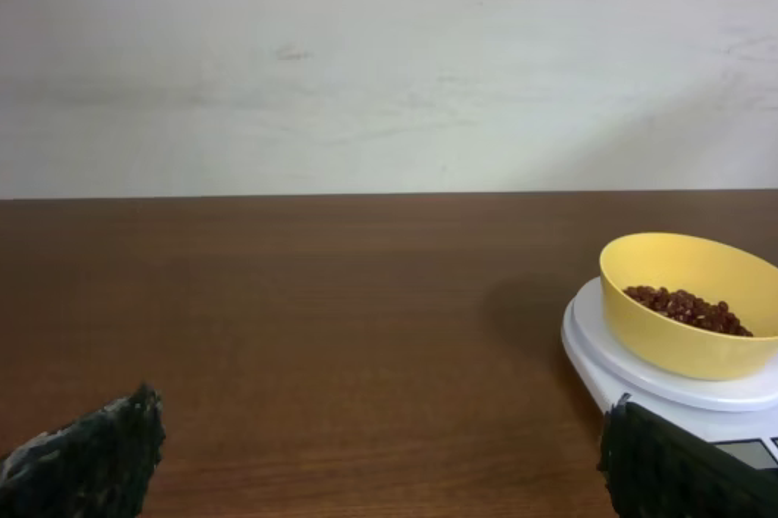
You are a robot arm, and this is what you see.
Query: Tell me which way, left or right, the TCP should go for the bowl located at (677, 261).
Result: right
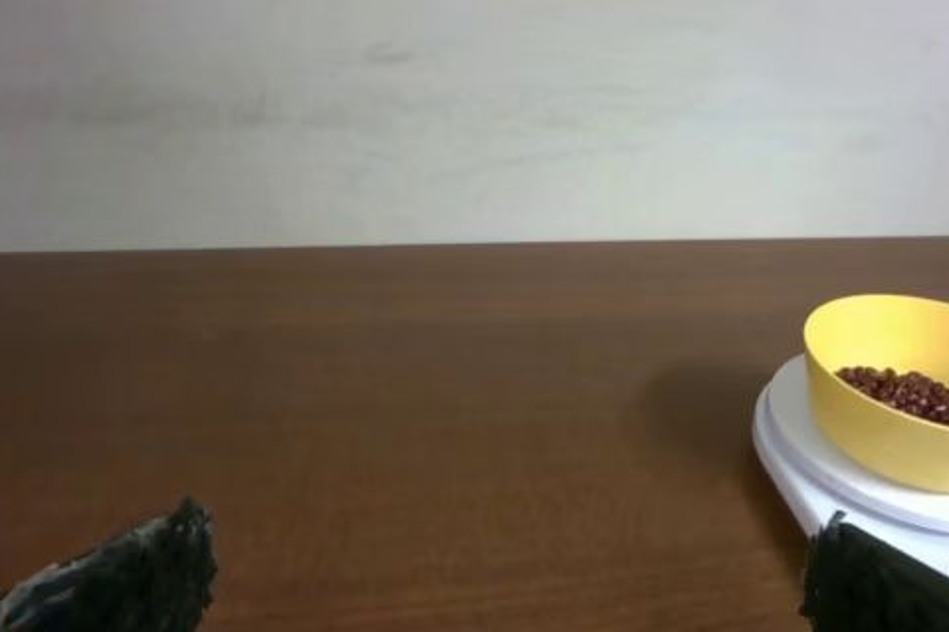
Query: Tell me which way, left or right, the TCP should go for the bowl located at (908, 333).
Result: right
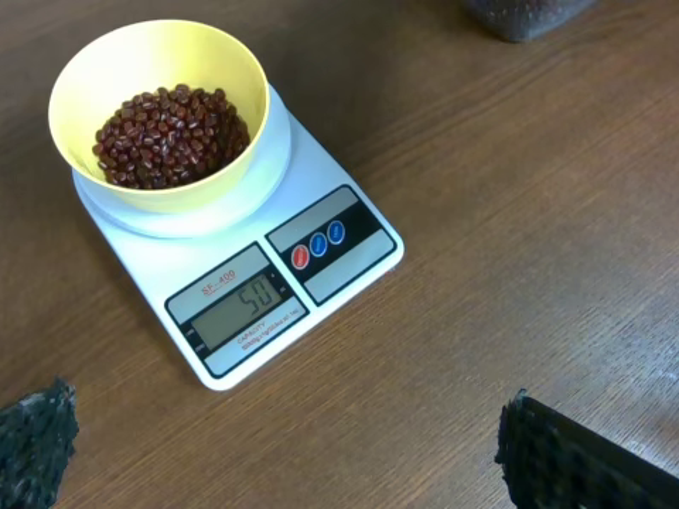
Query: Tell me which way, left or right, the TCP should go for the blue TARE button located at (337, 228).
Result: right
